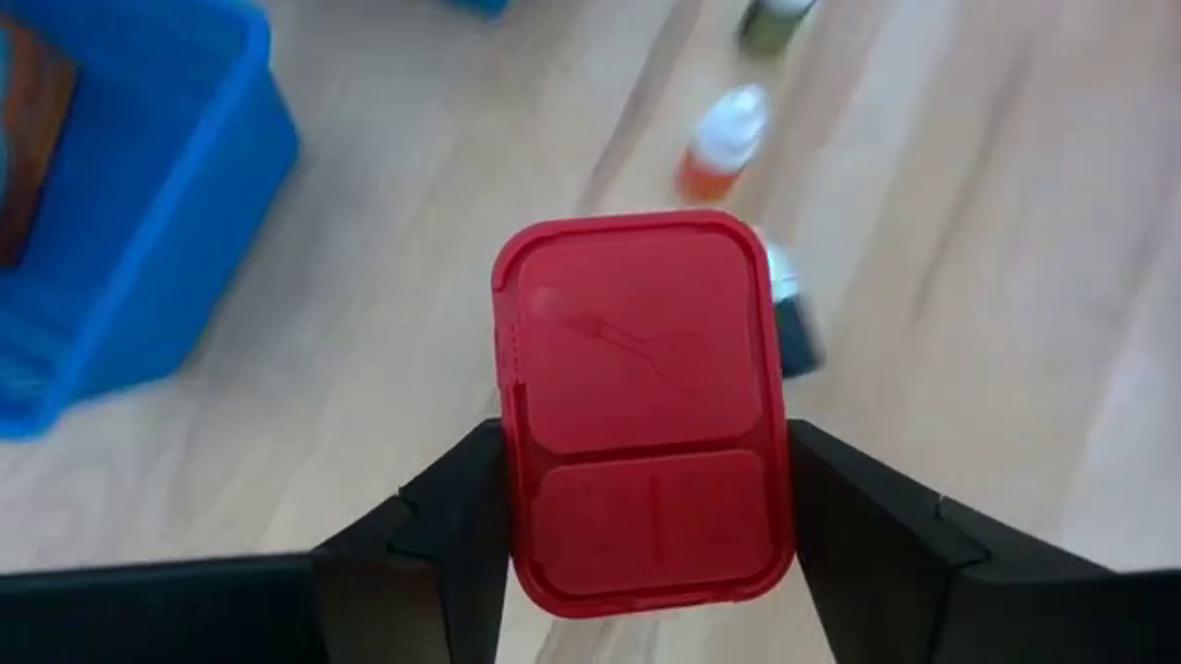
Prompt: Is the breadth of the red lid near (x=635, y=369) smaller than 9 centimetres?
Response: Yep

